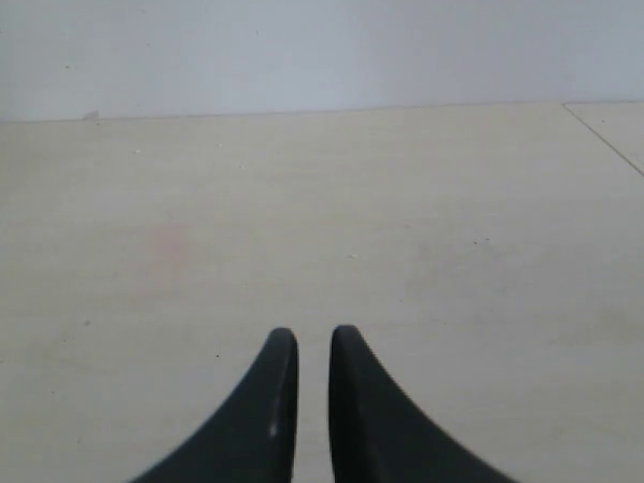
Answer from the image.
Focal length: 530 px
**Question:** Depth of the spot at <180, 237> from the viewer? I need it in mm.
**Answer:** 460

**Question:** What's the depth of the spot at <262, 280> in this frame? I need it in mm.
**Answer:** 414

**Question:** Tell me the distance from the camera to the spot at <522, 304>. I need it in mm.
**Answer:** 390

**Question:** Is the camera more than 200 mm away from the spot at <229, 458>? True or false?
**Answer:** False

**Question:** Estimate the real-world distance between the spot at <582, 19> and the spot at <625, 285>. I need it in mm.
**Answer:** 383

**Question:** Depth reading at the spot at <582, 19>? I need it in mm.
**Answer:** 633

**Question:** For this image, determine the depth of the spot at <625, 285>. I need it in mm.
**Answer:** 407

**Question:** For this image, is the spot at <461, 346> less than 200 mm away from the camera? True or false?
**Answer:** False

